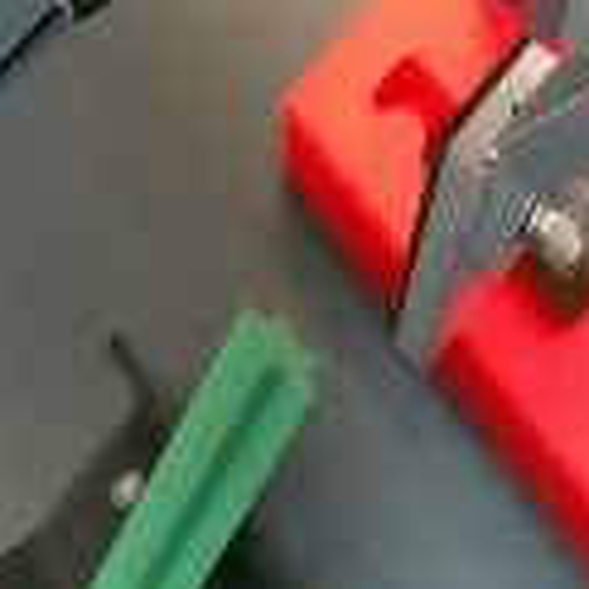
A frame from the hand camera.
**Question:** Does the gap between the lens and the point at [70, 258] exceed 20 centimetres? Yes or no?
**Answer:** Yes.

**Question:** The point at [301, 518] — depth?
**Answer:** 35.2 centimetres.

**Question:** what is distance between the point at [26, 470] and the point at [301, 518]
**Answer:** 13.4 centimetres.

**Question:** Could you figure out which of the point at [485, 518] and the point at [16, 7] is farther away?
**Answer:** The point at [16, 7].

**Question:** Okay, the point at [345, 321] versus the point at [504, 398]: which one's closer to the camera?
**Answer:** The point at [504, 398].

